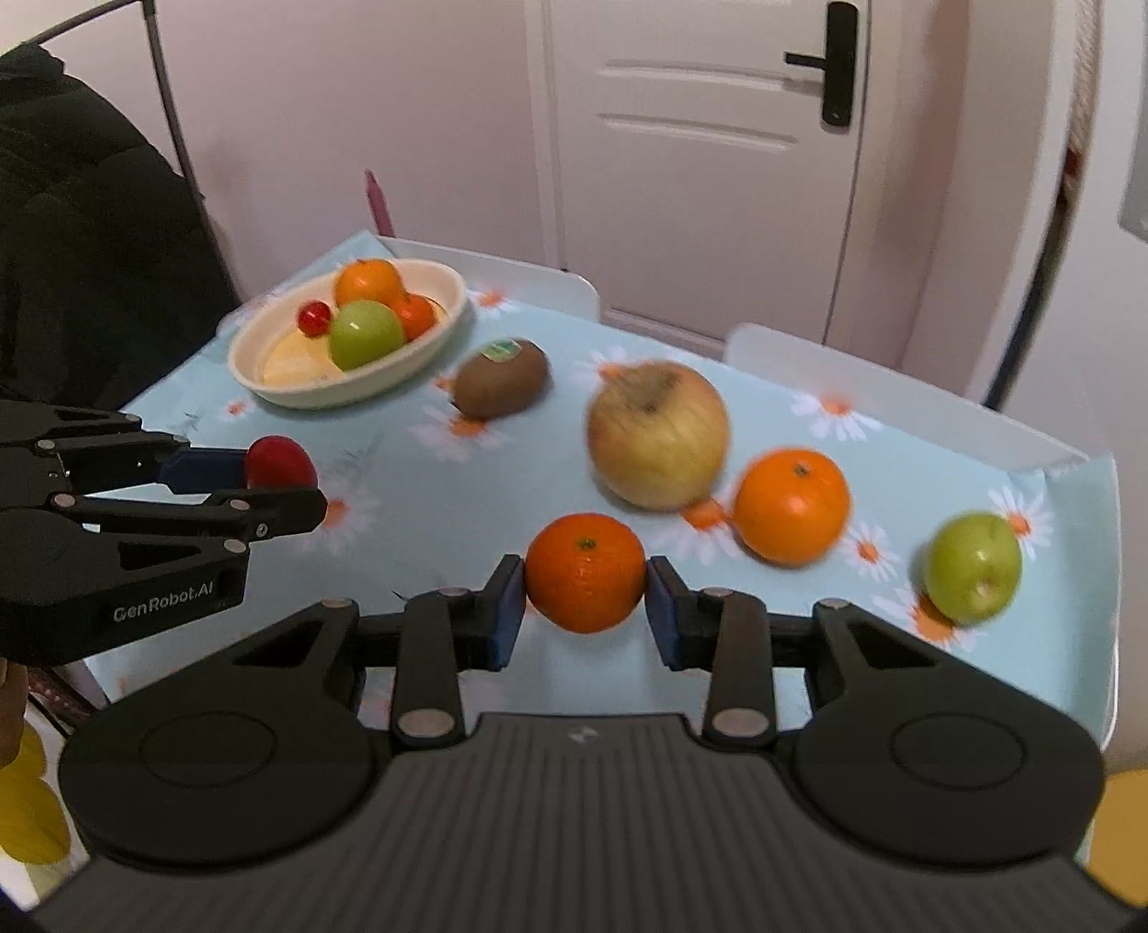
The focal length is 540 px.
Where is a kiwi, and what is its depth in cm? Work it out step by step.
Location: (504, 377)
Opposite edges: (455, 379), (548, 379)
Apparent size = 548 - 455 = 93 px
Actual size ≈ 5.7 cm
Distance = focal length · actual size / apparent size = 540 · 5.7 / 93 = 33.1 cm
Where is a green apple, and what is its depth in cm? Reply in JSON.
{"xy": [974, 555], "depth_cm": 18.6}
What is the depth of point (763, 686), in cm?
6.5
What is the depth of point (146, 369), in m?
0.531
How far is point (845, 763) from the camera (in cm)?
4.6
